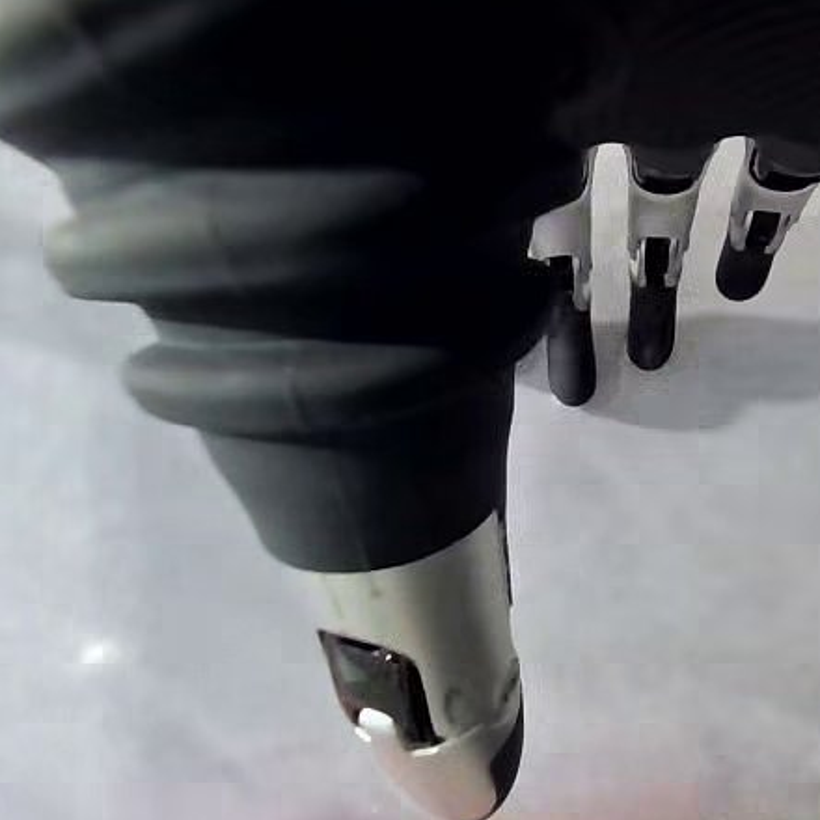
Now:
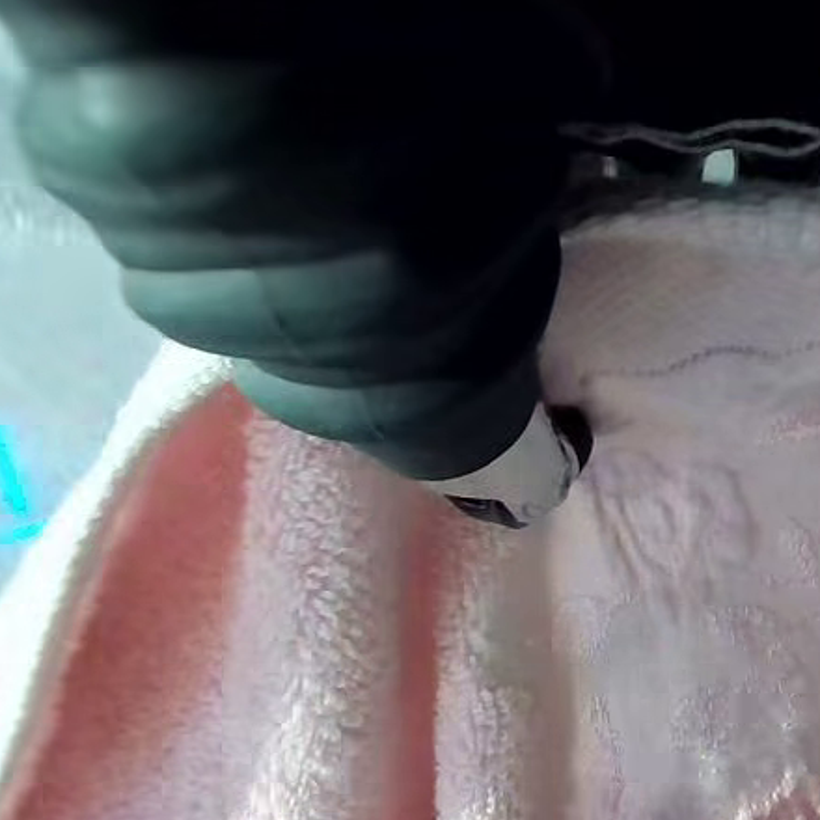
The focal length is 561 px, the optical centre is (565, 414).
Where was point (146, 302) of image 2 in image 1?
moved
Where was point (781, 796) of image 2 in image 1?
out of view
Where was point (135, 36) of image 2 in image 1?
on the gripper
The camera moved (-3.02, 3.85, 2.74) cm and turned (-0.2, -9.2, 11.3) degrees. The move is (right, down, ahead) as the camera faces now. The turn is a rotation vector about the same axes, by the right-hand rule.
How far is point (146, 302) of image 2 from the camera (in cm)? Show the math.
Same point in image 1: it moved, so can't triangulate
Depth ≈ 6.2 cm
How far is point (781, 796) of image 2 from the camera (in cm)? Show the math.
Same point in image 1: out of view, so can't triangulate
Depth ≈ 16.8 cm
